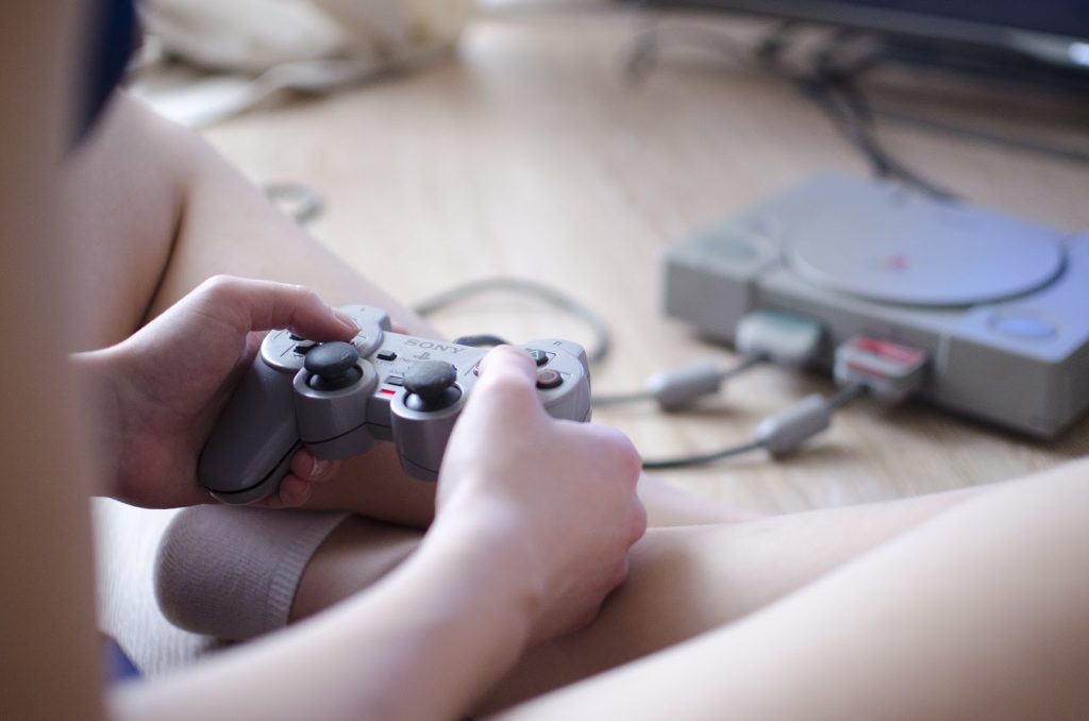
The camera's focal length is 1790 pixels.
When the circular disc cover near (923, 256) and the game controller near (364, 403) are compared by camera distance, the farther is the circular disc cover.
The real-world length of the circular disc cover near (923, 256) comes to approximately 141 mm.
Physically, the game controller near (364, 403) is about 146 mm in length.
